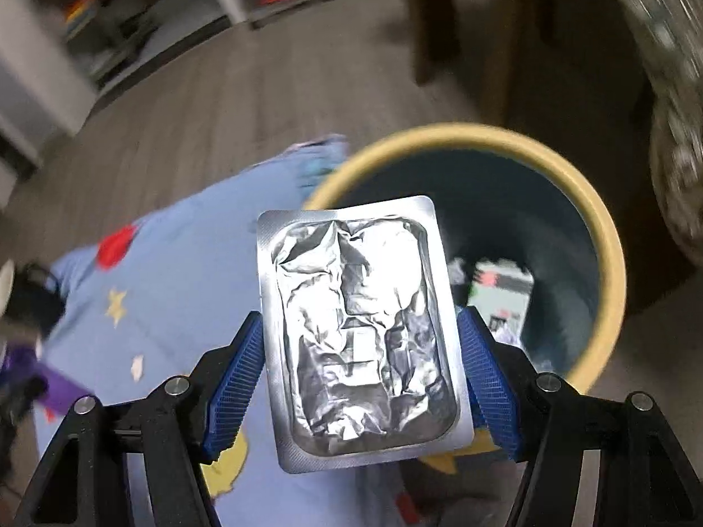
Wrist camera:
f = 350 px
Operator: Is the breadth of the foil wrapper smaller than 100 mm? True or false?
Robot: true
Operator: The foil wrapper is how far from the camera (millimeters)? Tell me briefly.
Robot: Roughly 101 mm.
